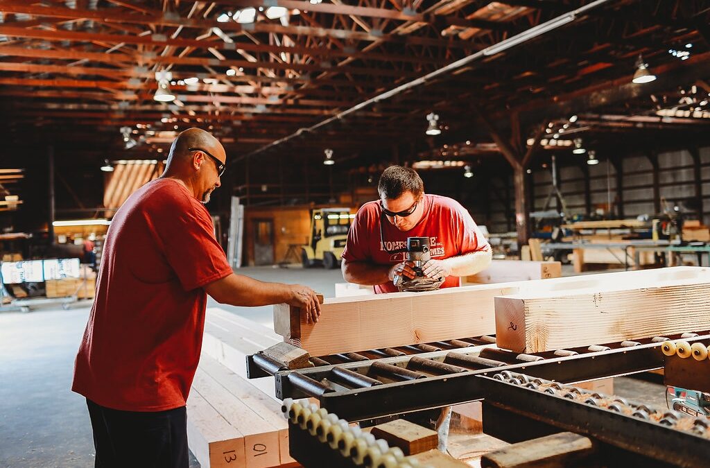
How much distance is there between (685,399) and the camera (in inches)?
144

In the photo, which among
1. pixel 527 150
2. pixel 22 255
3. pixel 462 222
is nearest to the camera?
pixel 462 222

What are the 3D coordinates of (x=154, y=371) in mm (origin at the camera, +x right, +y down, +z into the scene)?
(-739, 507, 2107)

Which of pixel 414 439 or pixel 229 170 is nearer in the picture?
pixel 414 439

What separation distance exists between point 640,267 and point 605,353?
14.4 metres

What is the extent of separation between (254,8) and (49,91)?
21.9 ft

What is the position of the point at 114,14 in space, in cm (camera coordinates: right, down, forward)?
(-350, -320, 831)

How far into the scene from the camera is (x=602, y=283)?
2961 millimetres

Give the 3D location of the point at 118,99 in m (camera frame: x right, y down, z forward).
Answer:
(-5.70, -3.24, 13.73)

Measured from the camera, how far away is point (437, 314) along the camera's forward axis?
2576mm

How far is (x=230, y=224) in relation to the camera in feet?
86.1

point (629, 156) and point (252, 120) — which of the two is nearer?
point (252, 120)

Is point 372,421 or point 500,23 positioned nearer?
point 372,421

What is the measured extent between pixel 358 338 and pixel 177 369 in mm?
738

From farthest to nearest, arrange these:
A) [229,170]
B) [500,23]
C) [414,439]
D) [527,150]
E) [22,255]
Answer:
1. [229,170]
2. [22,255]
3. [527,150]
4. [500,23]
5. [414,439]

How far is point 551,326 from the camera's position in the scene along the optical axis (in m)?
2.22

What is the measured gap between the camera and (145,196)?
7.07 ft

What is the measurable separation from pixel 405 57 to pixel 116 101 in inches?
305

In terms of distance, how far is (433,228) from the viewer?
3.59 m

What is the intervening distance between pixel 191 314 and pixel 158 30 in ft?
27.8

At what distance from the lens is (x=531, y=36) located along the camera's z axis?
863 cm

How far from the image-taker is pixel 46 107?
14.2m

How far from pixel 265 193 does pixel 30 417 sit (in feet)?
75.9
